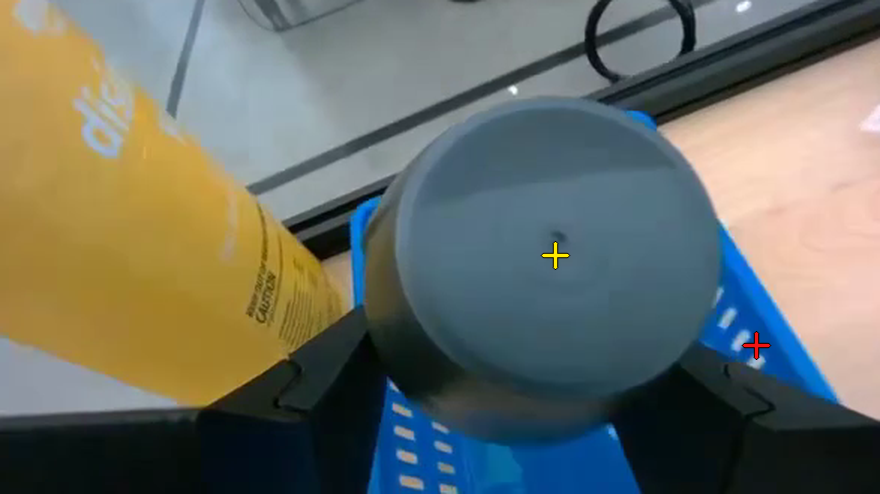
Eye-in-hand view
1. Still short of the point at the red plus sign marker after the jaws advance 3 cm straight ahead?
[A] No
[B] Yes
[A] No
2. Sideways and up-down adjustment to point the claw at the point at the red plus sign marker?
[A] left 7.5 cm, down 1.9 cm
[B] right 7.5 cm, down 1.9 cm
[B] right 7.5 cm, down 1.9 cm
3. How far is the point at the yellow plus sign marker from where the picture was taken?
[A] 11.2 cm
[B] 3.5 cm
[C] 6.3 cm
[C] 6.3 cm
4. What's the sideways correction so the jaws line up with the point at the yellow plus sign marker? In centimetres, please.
Right 0.4 cm
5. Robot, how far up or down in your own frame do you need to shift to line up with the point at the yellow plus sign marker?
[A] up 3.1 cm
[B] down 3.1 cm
[A] up 3.1 cm
